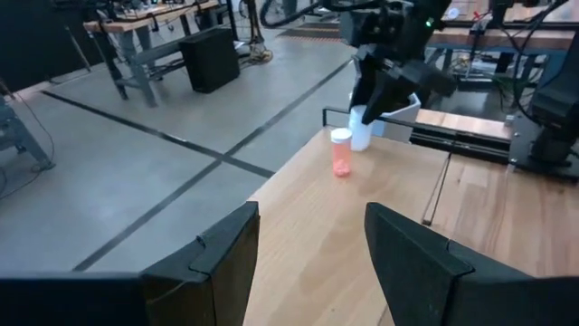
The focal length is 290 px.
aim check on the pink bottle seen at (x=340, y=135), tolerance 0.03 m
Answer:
no
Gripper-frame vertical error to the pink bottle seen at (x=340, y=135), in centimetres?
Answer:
3.4 cm down
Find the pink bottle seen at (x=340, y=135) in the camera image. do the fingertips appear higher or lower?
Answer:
lower
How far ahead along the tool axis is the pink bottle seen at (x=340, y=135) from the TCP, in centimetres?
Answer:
26.0 cm
